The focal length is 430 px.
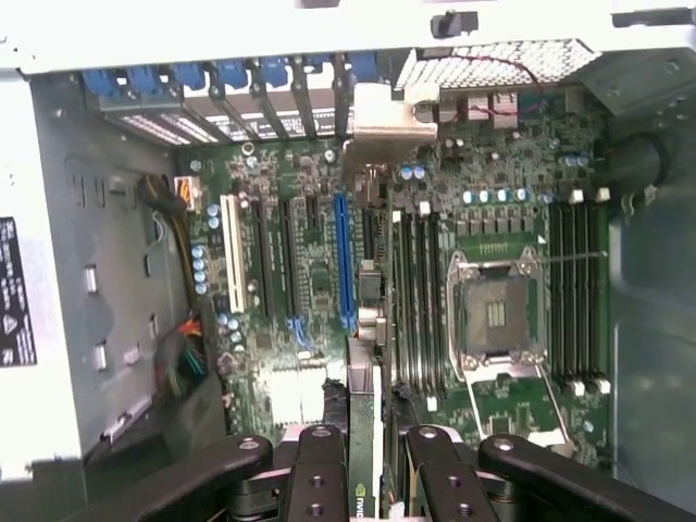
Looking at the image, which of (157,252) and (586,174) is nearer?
(157,252)

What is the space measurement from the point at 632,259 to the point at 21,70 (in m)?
0.374

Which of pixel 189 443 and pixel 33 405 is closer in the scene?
pixel 33 405

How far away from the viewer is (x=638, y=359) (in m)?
0.308

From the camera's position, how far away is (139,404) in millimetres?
242

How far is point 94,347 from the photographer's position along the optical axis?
0.204 meters

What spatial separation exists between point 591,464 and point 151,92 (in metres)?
0.410

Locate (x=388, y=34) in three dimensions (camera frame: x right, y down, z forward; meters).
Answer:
(0.017, -0.092, 0.169)

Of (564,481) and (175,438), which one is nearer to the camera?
(564,481)

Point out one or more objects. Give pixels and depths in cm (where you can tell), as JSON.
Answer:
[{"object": "gpu", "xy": [368, 326]}, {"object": "square silver processor socket", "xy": [496, 315], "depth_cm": 33.4}]

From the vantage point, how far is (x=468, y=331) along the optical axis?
0.334 metres

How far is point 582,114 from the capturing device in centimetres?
32.2

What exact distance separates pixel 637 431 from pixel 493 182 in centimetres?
21.4

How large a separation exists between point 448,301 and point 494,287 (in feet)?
0.121

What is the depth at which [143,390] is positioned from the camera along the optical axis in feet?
0.813

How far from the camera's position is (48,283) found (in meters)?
0.181

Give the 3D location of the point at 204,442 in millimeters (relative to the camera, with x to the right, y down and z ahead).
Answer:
(-91, 113, 273)

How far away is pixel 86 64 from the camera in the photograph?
0.168 m
